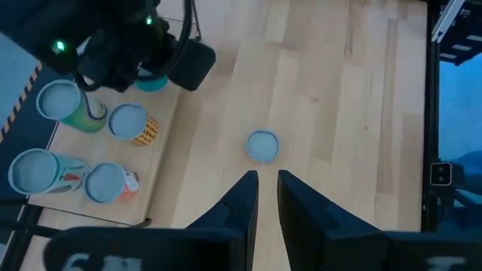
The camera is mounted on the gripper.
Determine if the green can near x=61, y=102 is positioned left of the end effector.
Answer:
Yes
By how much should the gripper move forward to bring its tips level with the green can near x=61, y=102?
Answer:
0.272 metres in the pointing direction.
